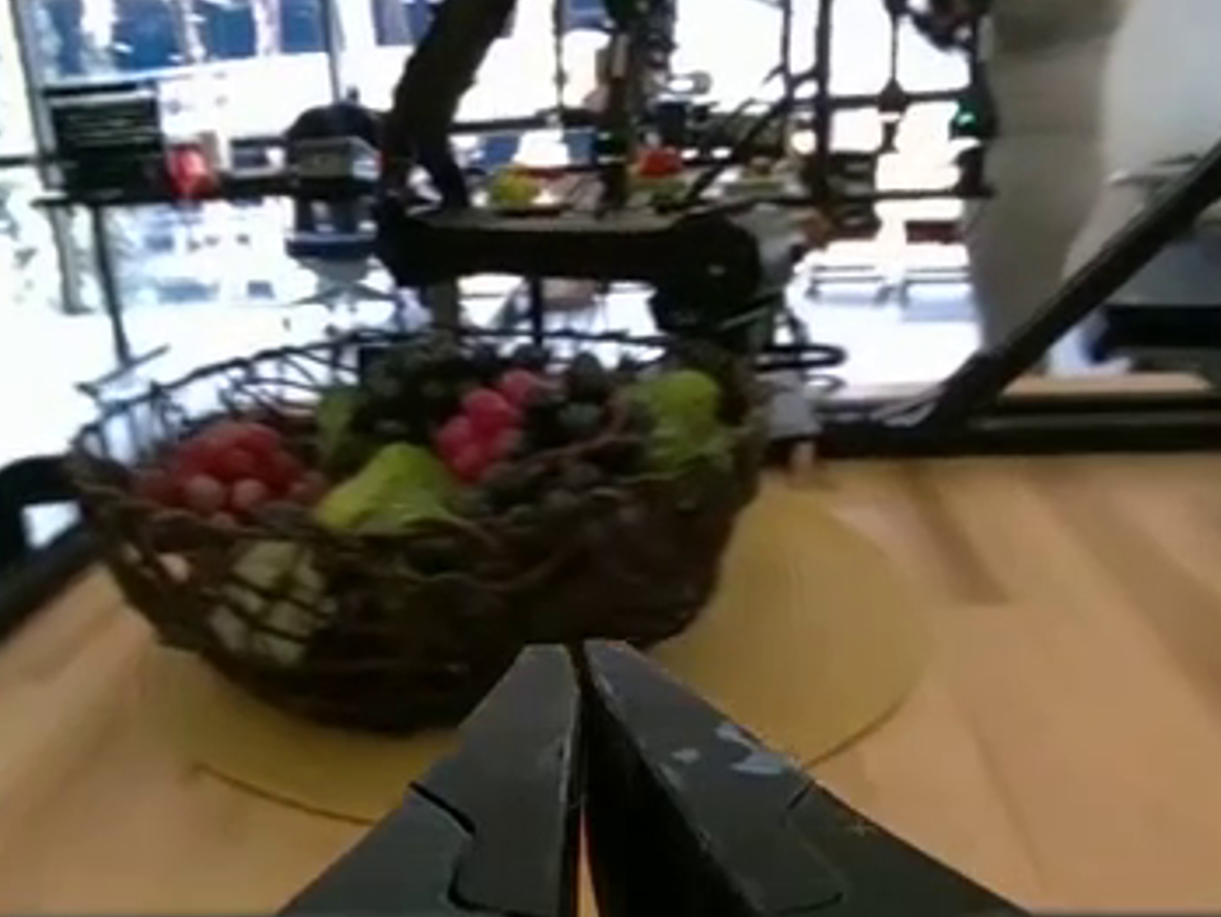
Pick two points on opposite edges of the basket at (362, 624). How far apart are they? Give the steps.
Physical span: about 24.7 cm
Edge pixels: (96, 532), (729, 532)
Span in the image = 729 - 96 = 633 px
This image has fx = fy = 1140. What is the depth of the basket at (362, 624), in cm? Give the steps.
Distance = focal length * physical span / span in the image = 1140 * 24.7 / 633 = 44.5 cm
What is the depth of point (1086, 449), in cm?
71.3
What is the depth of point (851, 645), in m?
0.499
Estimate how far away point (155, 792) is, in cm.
43.5
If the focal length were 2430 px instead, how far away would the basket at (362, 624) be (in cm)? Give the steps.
Distance = focal length * physical span / span in the image = 2430 * 24.7 / 633 = 94.8 cm
